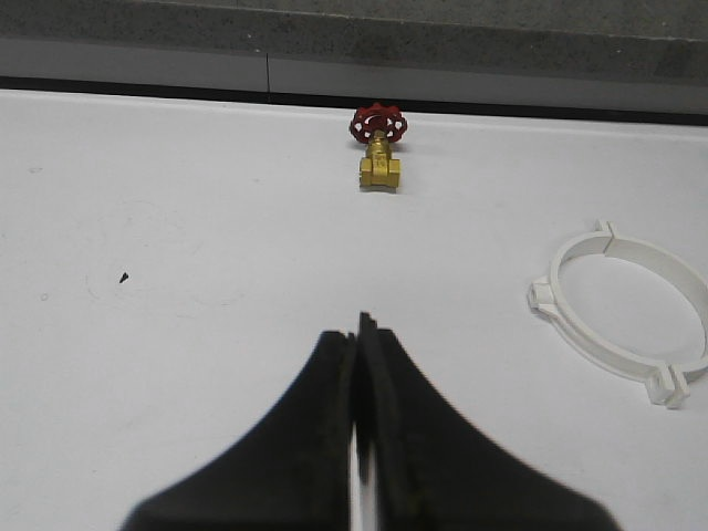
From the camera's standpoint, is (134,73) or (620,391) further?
(134,73)

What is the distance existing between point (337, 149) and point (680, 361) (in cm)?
31.9

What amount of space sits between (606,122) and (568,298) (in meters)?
0.252

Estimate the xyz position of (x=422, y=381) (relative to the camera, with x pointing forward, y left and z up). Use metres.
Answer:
(0.097, -0.012, -0.025)

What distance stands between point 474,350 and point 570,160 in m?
0.244

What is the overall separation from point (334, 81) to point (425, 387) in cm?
47.8

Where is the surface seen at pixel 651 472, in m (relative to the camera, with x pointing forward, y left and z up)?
(0.319, -0.173, -0.135)

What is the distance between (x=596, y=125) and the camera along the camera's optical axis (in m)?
0.559

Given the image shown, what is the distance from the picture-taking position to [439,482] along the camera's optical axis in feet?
0.212

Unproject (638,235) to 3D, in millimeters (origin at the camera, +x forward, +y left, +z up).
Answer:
(456, -237, 5)

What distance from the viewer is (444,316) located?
385mm

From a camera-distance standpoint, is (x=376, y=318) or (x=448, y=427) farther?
(x=376, y=318)

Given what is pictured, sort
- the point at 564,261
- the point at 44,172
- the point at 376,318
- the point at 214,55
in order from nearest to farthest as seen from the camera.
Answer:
the point at 376,318 → the point at 564,261 → the point at 44,172 → the point at 214,55

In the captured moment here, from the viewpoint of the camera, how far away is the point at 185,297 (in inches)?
14.96

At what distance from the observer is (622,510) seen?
30.4 centimetres

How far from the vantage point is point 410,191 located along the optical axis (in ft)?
1.550

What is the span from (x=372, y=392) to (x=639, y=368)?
0.318m

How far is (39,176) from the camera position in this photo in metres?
0.451

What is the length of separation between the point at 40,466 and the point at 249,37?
1.221 ft

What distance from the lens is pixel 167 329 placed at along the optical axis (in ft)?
1.187

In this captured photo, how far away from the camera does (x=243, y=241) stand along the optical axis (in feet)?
1.374

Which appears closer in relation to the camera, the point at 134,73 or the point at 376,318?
the point at 376,318

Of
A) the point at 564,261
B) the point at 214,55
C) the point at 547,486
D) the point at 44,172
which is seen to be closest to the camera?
the point at 547,486
